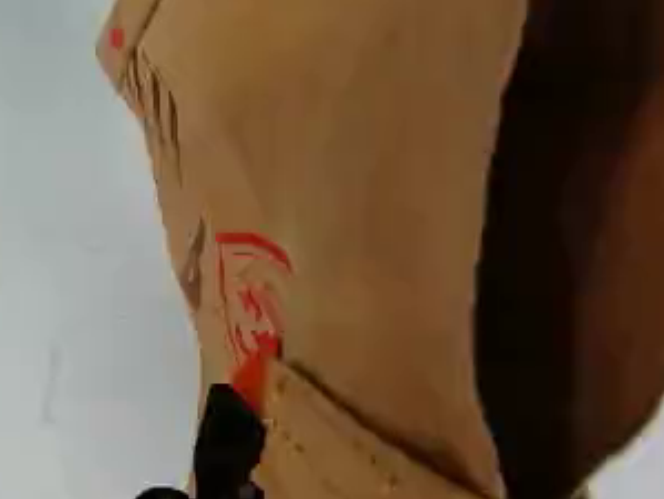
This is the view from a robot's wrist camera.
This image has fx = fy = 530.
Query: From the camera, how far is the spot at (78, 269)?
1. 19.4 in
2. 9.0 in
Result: 1
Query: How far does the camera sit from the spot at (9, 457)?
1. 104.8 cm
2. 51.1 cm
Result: 2
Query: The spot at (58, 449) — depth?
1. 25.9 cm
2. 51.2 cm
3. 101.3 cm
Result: 2
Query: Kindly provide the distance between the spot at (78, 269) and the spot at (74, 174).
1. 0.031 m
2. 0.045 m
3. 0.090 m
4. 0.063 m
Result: 3
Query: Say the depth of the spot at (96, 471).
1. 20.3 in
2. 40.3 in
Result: 1
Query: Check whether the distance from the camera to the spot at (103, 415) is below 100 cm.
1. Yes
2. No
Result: 1
